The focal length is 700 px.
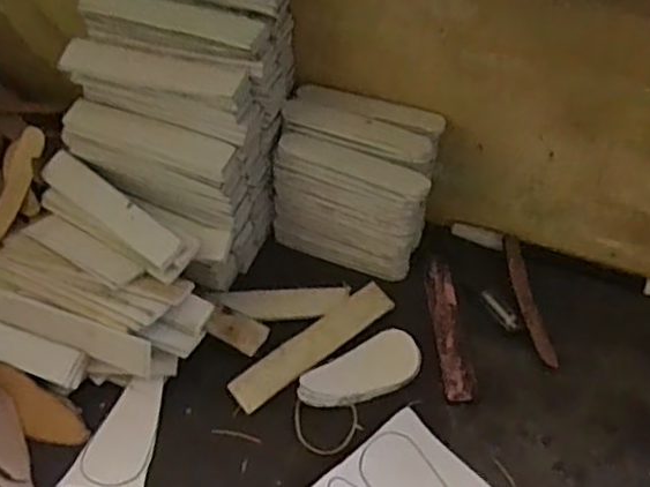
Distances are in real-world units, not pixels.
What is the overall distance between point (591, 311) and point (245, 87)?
0.244 m

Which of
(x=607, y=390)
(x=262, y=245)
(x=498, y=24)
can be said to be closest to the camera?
(x=498, y=24)

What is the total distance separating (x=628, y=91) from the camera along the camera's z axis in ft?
1.143

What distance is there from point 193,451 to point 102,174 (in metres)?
0.174

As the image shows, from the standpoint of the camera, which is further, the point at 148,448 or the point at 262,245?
the point at 262,245

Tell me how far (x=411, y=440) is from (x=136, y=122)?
234mm

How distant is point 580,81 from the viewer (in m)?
0.356

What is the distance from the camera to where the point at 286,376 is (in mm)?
392

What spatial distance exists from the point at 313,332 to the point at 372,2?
0.187 m

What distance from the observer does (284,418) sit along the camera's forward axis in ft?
1.250

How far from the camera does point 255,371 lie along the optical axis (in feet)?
1.292

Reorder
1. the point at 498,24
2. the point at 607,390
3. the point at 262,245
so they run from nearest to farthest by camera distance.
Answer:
the point at 498,24
the point at 607,390
the point at 262,245

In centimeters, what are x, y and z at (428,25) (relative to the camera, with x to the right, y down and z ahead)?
(5.5, -11.5, 36.9)

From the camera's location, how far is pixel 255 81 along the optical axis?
379 millimetres

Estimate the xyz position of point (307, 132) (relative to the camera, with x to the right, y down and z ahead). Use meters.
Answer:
(-0.010, -0.064, 0.404)

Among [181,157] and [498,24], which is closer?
[498,24]

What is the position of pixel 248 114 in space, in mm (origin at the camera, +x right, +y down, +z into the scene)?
(-42, -71, 388)

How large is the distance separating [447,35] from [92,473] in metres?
0.292

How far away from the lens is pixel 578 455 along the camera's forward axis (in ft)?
1.202

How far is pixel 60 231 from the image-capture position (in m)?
0.407

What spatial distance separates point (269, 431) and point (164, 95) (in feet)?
0.630

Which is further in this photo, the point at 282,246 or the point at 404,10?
the point at 282,246

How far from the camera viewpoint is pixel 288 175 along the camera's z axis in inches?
16.46
